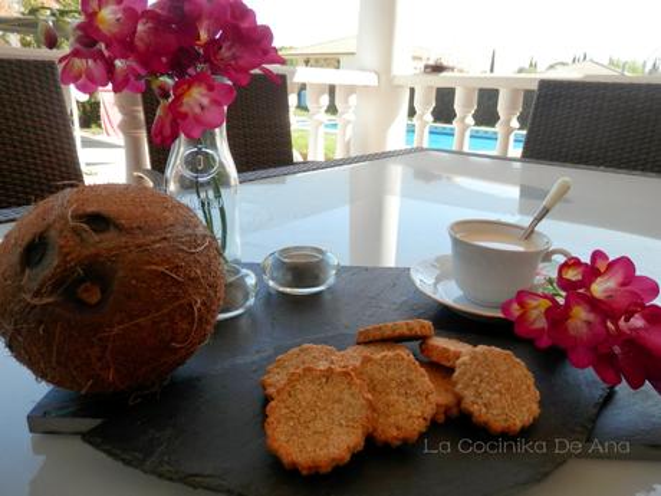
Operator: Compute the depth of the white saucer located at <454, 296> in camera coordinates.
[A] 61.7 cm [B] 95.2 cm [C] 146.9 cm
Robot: [A]
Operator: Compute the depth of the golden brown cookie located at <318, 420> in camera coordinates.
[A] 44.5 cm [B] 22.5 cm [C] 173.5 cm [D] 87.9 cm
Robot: [A]
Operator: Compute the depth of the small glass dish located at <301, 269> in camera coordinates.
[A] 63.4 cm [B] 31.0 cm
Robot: [A]
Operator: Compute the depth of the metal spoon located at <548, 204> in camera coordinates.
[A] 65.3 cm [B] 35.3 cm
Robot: [A]
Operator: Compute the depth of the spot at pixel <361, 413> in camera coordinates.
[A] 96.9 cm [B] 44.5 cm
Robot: [B]
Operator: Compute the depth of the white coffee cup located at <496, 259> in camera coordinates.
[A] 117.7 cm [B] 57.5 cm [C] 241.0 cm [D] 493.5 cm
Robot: [B]
